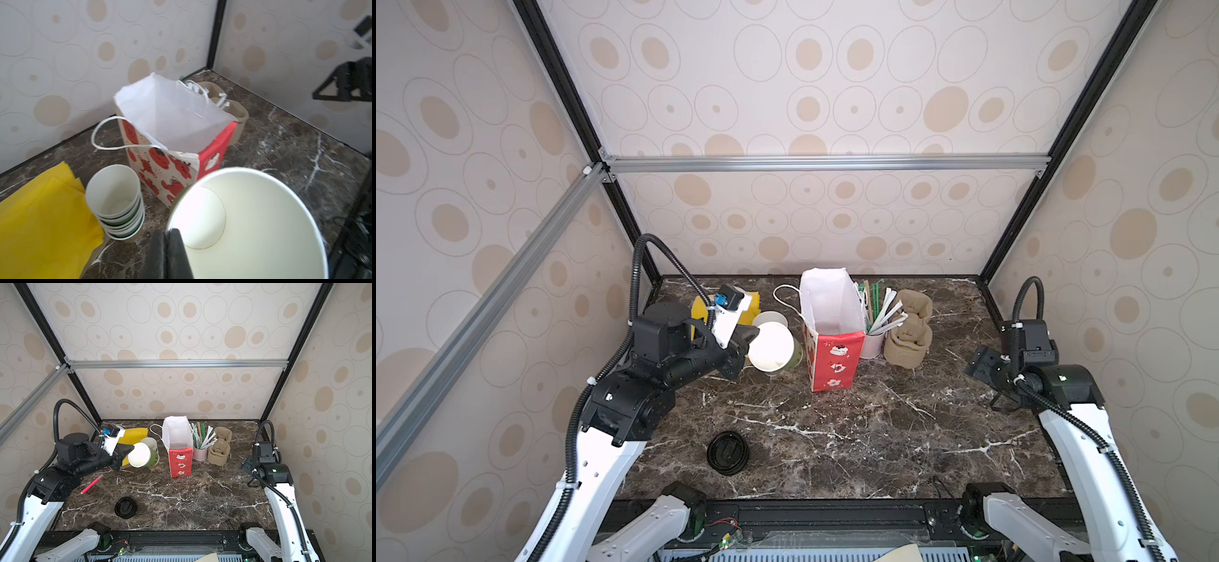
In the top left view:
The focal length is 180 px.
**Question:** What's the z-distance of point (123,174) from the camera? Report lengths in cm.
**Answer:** 32.3 centimeters.

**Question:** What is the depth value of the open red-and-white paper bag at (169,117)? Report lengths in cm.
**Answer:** 44.1 centimeters.

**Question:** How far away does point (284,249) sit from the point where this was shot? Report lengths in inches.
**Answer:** 4.7 inches.

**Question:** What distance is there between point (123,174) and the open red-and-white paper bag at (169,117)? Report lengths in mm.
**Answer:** 181 millimeters.

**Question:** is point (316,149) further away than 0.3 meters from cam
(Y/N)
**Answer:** Y.

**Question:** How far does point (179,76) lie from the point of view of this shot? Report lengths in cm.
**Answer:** 87.5 centimeters.

